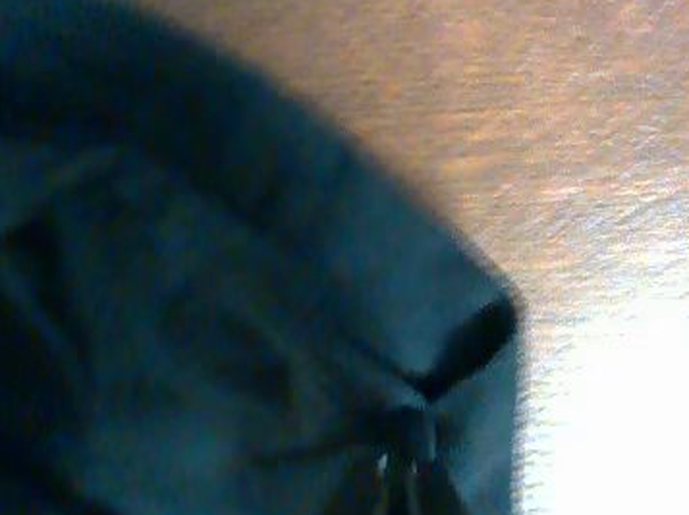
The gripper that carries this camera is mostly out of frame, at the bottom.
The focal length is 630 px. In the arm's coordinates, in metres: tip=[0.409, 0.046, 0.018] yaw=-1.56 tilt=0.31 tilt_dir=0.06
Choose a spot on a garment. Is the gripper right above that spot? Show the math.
Garment: at (128, 296)
Spot straight below the gripper: (397, 432)
Error right in the picture ≈ -0.052 m
Error up in the picture ≈ 0.026 m
Picture right, in the arm's axes = (cos(yaw), sin(yaw)) = (cos(-1.56), sin(-1.56)) = (0.011, -1.000)
Picture up, in the arm's axes = (-sin(yaw), cos(yaw)) = (1.000, 0.011)
Move = error right × picture right + error up × picture up = -0.052 × (0.011, -1.000) + 0.026 × (1.000, 0.011) = (0.025, 0.052) m
Goal = tip + move = (0.409, 0.046) + (0.025, 0.052) = (0.434, 0.098) m
Distance to move = √(0.025² + 0.052²) = 0.058 m
Lined up (within 0.02 m)? 0.058 ≥ 0.02, so no
